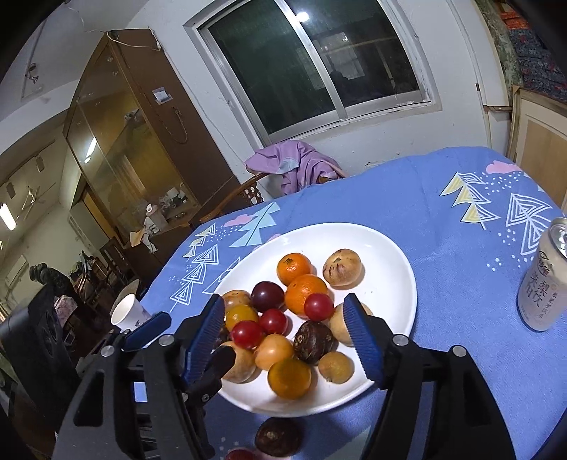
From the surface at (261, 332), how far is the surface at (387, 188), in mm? 319 millimetres
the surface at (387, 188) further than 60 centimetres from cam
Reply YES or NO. NO
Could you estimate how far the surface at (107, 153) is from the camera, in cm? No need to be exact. 107 centimetres
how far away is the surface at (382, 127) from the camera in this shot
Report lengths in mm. 986 millimetres
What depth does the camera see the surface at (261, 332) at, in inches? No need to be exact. 8 inches
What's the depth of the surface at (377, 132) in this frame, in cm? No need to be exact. 101 centimetres
